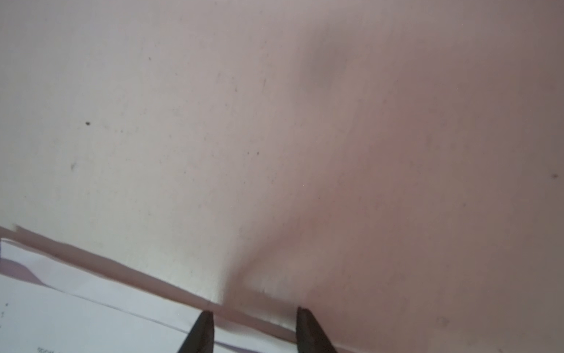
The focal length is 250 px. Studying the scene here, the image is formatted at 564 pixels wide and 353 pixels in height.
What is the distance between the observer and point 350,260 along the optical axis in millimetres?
96

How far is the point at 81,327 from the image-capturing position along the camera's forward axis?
4.06 inches

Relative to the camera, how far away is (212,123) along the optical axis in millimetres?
95

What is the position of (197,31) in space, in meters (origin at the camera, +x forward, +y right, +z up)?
(0.092, -0.033, 0.052)

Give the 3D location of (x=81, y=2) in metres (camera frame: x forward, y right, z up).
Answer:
(0.094, -0.084, 0.068)

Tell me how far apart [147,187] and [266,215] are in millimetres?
52

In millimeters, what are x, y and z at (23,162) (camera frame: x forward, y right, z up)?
(100, -121, 6)

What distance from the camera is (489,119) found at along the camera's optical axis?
0.294 feet

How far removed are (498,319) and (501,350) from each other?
11 millimetres

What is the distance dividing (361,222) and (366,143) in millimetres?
27

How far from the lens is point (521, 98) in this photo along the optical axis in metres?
0.089

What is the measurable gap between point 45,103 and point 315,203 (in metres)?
0.124

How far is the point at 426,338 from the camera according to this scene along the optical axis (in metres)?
0.096

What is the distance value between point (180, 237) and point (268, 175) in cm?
4.5

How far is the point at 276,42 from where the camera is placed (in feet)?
0.300

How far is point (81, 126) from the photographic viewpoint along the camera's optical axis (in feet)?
0.320

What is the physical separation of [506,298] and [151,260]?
0.438ft

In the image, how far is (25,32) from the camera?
0.097 metres
